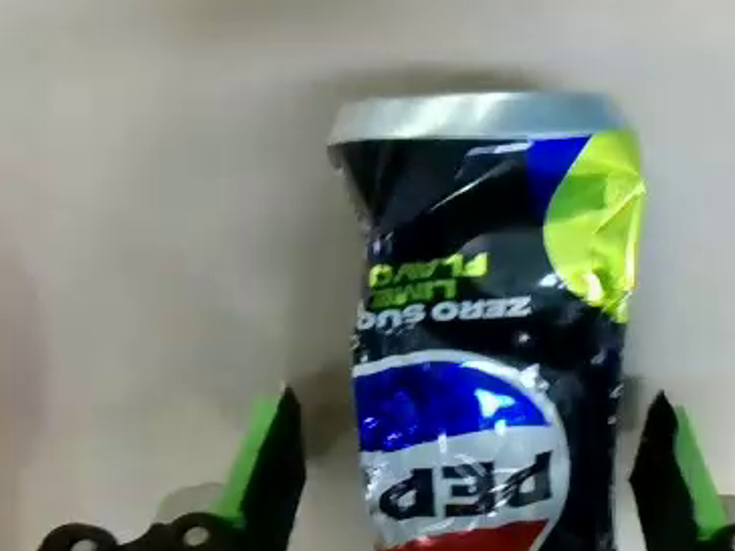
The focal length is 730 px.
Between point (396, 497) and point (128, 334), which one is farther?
point (128, 334)

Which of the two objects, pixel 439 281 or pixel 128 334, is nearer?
pixel 439 281

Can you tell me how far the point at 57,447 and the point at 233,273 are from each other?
0.062 meters

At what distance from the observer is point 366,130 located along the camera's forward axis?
0.115m

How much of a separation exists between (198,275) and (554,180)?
0.082 m

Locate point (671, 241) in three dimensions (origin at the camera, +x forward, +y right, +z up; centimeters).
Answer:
(13.0, 5.7, 0.6)

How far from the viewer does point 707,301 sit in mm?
131

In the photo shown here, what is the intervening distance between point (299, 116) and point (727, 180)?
87mm

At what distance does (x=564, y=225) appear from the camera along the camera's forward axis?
108 mm

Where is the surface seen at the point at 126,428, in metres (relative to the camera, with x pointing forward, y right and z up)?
(0.162, -0.056, -0.036)

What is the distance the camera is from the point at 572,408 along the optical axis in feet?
0.359

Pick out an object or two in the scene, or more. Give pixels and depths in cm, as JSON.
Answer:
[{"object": "black can", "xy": [487, 424], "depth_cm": 11.0}, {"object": "desk", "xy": [73, 23], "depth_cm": 14.7}]

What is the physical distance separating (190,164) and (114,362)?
1.90 inches

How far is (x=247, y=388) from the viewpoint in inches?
6.28

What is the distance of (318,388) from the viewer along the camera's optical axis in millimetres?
159

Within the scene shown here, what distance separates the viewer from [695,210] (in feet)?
0.425

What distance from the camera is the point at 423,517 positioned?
0.114 meters
